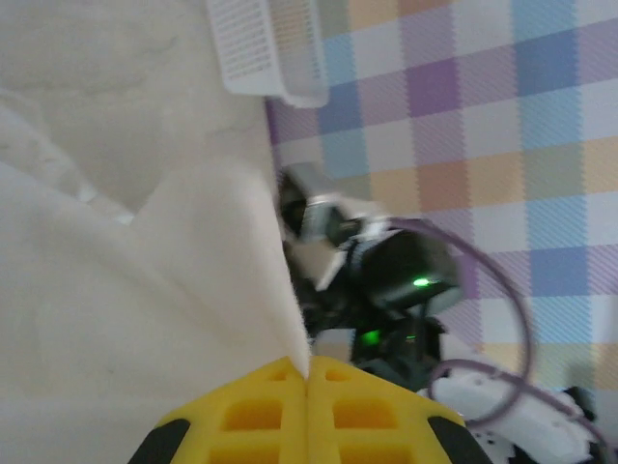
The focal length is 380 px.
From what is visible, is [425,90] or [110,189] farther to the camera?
[425,90]

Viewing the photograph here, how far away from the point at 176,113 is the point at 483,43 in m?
0.518

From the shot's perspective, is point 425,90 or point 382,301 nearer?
point 382,301

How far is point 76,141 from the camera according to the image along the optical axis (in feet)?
1.058

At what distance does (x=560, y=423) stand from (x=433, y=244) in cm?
24.7

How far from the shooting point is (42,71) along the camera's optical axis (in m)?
0.300

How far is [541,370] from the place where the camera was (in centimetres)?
69.5

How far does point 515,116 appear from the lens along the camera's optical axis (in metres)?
0.633

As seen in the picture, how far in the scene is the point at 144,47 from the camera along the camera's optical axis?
1.348 feet

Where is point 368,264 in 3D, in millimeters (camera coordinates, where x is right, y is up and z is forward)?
(50, -24, 294)

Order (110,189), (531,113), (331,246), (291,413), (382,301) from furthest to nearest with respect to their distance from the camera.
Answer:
(531,113) → (110,189) → (382,301) → (331,246) → (291,413)

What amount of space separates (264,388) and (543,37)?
74.2 centimetres

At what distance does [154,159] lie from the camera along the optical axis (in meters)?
0.409

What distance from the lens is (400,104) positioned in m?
0.690

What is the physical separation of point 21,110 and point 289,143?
0.529m

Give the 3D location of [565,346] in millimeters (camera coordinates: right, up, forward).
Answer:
(470, -203, 674)

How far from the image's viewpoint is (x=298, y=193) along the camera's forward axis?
247 millimetres

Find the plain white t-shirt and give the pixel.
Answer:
[116,290]
